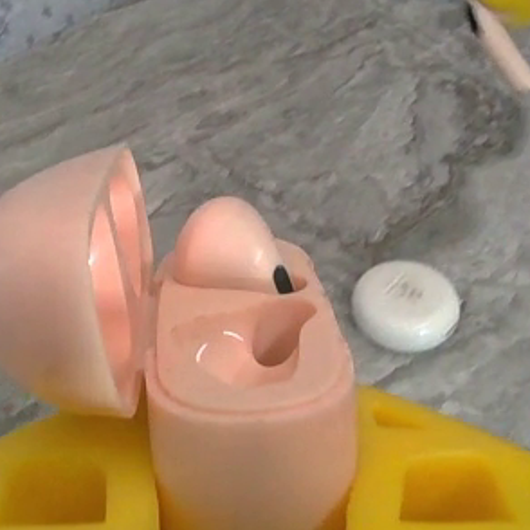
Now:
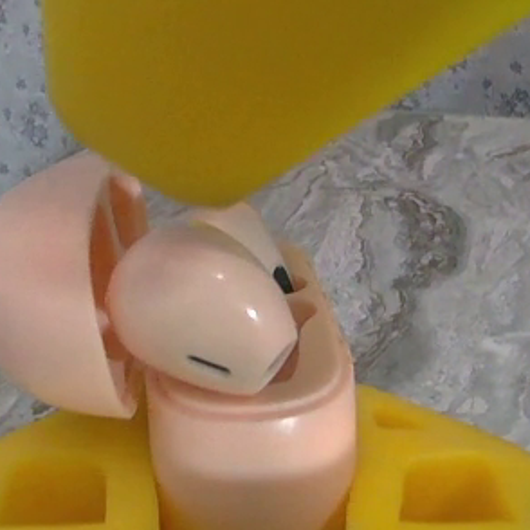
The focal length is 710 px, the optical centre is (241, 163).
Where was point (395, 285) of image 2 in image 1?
[445, 160]
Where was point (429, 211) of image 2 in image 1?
[488, 98]
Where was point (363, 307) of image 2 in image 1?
[409, 175]
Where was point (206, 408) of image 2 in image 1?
moved
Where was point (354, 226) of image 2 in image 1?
[407, 102]
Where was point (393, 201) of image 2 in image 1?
[451, 84]
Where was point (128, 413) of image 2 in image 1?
on the gripper
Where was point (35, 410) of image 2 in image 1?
hidden
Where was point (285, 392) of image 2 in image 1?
moved
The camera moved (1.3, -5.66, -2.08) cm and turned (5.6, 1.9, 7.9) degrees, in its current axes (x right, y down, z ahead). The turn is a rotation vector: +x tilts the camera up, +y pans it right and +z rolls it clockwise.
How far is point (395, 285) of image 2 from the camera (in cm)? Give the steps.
In image 1: (445, 160)
Lens distortion: small
With the camera's turn undone = (445, 160) rotated by (-5.6, -1.9, -7.9) degrees = (423, 203)
Parallax in y = 203 - 285 = -82 px
Pixels from centre = 203 - 163 = 40 px
Depth = (focal length × move down - pixels from centre × move ahead) / parallax = (710 × (-5.66) - 40 × (-2.08)) / (-82) = (-4018.6 - (-83.2)) / (-82) = -3935.4 / (-82) = 48.0 cm
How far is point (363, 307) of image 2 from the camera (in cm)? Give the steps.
In image 1: (409, 175)
Lens distortion: small
With the camera's turn undone = (409, 175) rotated by (-5.6, -1.9, -7.9) degrees = (390, 223)
Parallax in y = 223 - 307 = -84 px
Pixels from centre = 223 - 163 = 60 px
Depth = (focal length × move down - pixels from centre × move ahead) / parallax = (710 × (-5.66) - 60 × (-2.08)) / (-84) = (-4018.6 - (-124.8)) / (-84) = -3893.8 / (-84) = 46.4 cm
